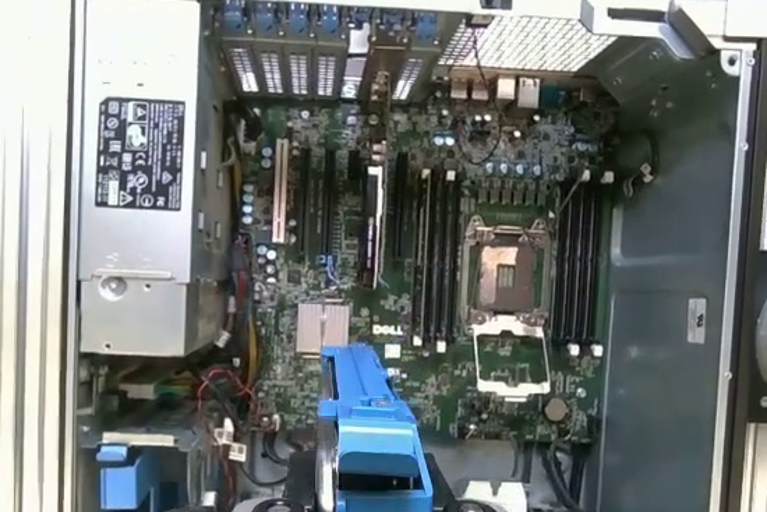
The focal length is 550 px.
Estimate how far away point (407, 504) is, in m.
0.117
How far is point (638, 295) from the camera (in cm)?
44.2
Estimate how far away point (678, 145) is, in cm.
39.6
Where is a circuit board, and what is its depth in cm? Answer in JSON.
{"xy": [511, 175], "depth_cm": 47.4}
